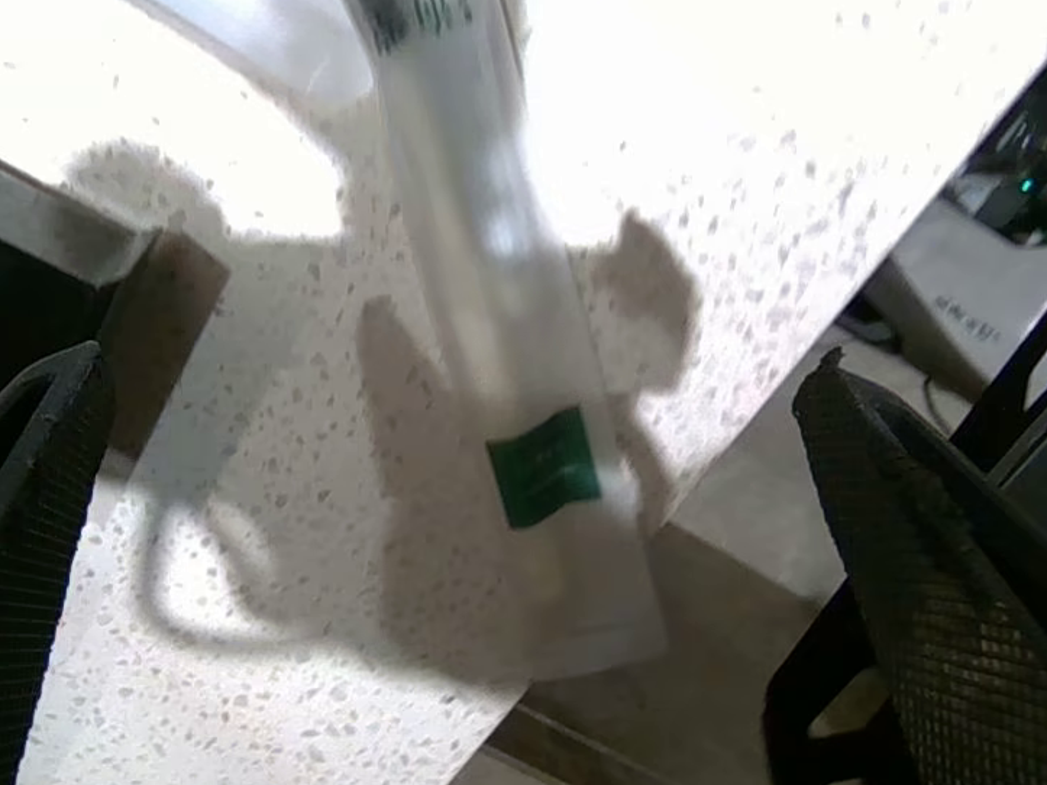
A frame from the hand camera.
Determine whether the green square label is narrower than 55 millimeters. yes
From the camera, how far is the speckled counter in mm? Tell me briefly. The speckled counter lies at roughly 300 millimeters from the camera.
